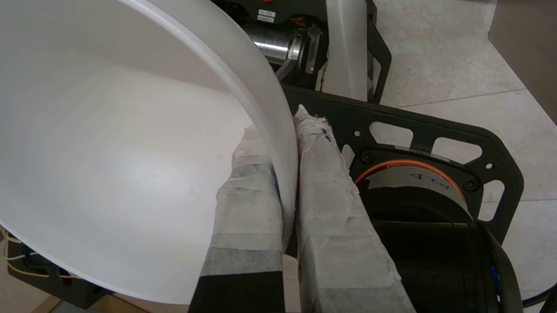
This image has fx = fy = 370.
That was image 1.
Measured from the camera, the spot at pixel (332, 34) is 839 mm away.
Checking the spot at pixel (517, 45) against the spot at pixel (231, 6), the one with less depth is the spot at pixel (517, 45).
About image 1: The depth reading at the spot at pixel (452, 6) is 953 mm.
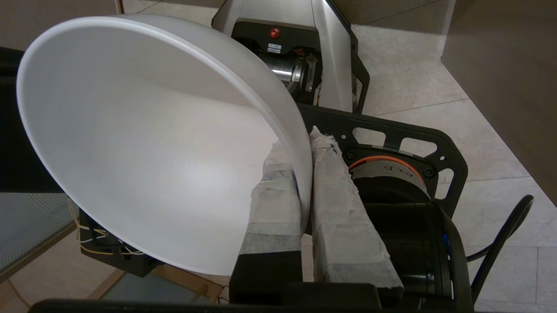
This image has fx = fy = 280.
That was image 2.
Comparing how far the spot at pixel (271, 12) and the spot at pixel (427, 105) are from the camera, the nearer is the spot at pixel (271, 12).
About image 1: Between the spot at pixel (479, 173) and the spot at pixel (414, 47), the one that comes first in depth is the spot at pixel (479, 173).
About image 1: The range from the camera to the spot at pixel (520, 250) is 1200 mm.
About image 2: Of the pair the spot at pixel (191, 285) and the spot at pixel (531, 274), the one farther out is the spot at pixel (191, 285).
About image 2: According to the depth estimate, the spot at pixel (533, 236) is 1136 mm from the camera.
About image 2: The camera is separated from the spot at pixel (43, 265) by 2917 mm.
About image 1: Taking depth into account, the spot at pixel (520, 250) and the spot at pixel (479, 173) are 1095 mm apart.
